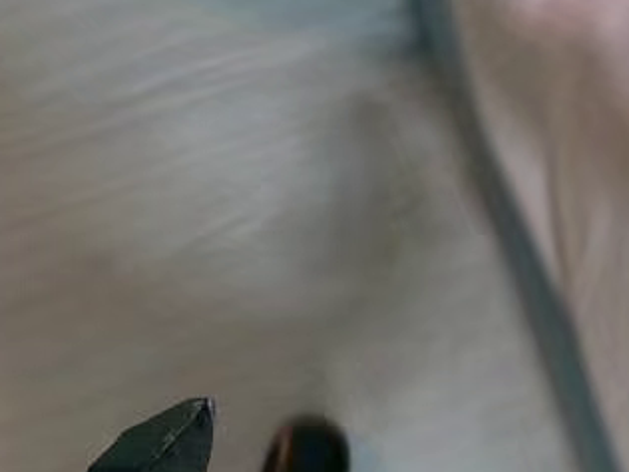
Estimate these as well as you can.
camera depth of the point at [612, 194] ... 31 cm.
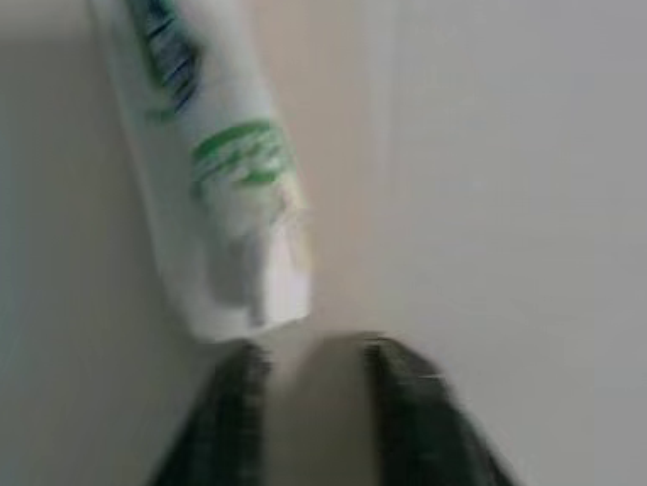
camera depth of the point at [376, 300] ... 10 cm.
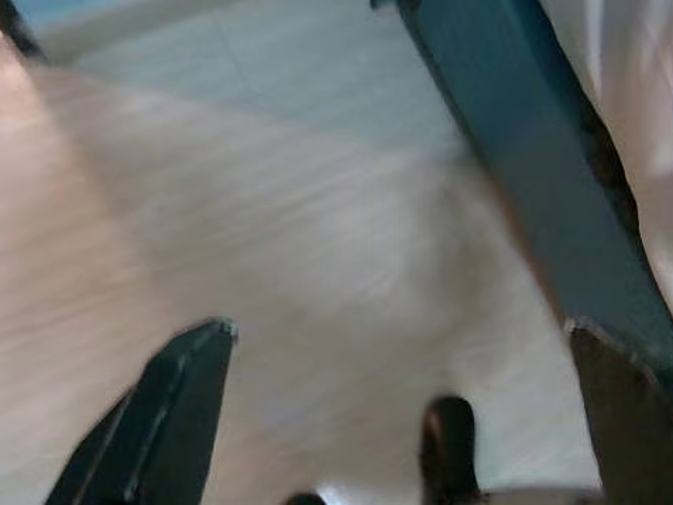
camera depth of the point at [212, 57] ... 81 cm.
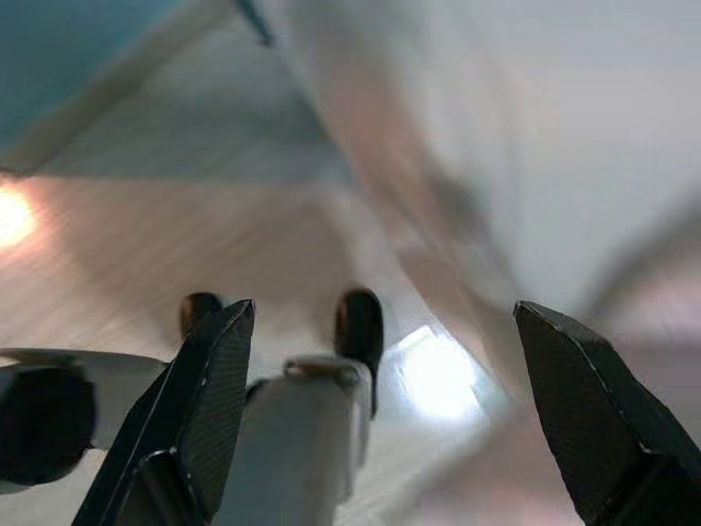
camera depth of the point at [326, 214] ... 66 cm.
